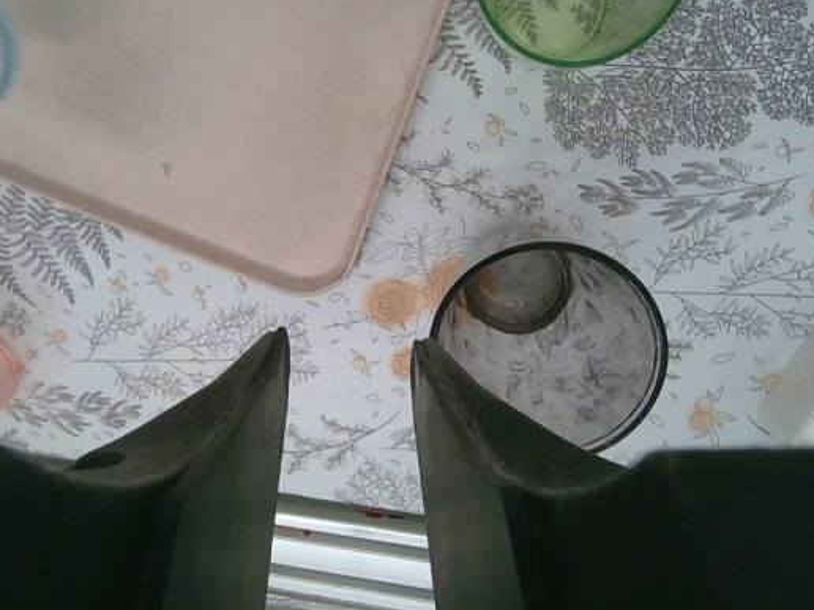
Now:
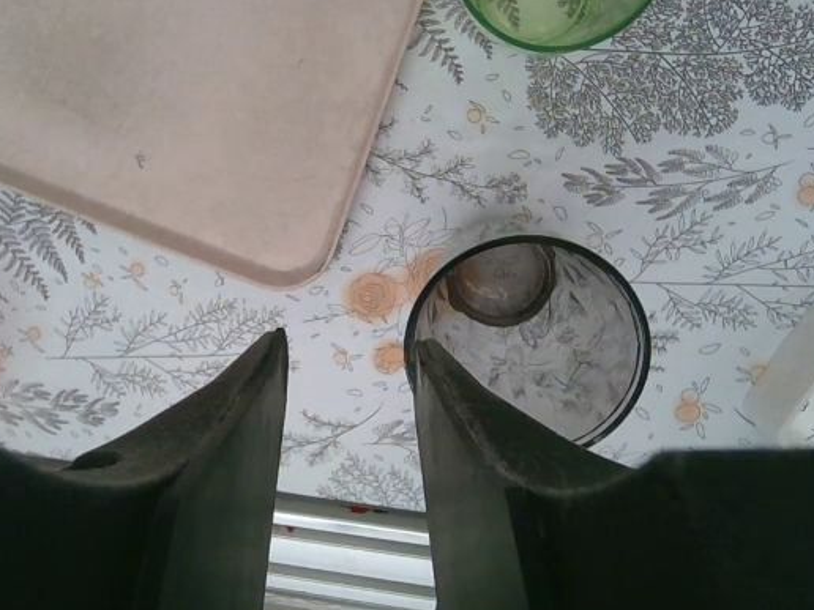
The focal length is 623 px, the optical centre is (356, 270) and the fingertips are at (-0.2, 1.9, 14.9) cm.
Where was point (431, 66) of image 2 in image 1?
[451, 80]
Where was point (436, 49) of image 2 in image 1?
[456, 63]
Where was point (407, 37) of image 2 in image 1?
[428, 51]
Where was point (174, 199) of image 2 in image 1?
[199, 207]
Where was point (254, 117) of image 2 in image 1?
[278, 128]
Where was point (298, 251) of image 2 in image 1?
[319, 258]
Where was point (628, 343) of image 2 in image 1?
[645, 350]
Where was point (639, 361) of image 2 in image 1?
[655, 369]
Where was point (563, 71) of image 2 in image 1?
[580, 85]
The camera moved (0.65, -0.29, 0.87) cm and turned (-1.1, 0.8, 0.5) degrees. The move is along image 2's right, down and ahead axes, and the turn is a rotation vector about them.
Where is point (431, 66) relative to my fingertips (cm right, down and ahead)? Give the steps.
Match in image 1: (451, 80)
Lens distortion: small
Corrected for the turn = (451, 80) rotated by (1.1, -0.8, -0.5) degrees = (441, 66)
Disparity in x = 441 - 431 = 10 px
Pixels from centre = 441 - 356 = 85 px
Depth = (focal length * move right - pixels from centre * move ahead) / disparity = (623 * 0.65 - 85 * 0.87) / 10 = (404.95 - 73.95) / 10 = 331 / 10 = 33.1 cm
Right of the camera = (x - centre x) * depth / focal length = (431 - 356) * 33.1 / 623 = 4.0 cm
Down from the camera = (y - centre y) * depth / focal length = (66 - 270) * 33.1 / 623 = -10.8 cm
From the fingertips = (right, down, depth) - fingertips = (4.0, -10.8, 33.1) - (-0.2, 1.9, 14.9) = (4.2, -12.7, 18.2) cm
Between the fingers? no
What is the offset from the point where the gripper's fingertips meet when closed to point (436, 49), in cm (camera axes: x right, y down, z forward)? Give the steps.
Match in image 1: (456, 63)
Lens distortion: small
Corrected for the turn = (456, 63) rotated by (1.1, -0.8, -0.5) degrees = (446, 49)
Disparity in x = 446 - 436 = 10 px
Pixels from centre = 446 - 356 = 90 px
Depth = (focal length * move right - pixels from centre * move ahead) / disparity = (623 * 0.65 - 90 * 0.87) / 10 = (404.95 - 78.3) / 10 = 326.65 / 10 = 32.7 cm
Right of the camera = (x - centre x) * depth / focal length = (436 - 356) * 32.7 / 623 = 4.2 cm
Down from the camera = (y - centre y) * depth / focal length = (49 - 270) * 32.7 / 623 = -11.6 cm
From the fingertips = (right, down, depth) - fingertips = (4.2, -11.6, 32.7) - (-0.2, 1.9, 14.9) = (4.4, -13.5, 17.8) cm
Between the fingers? no
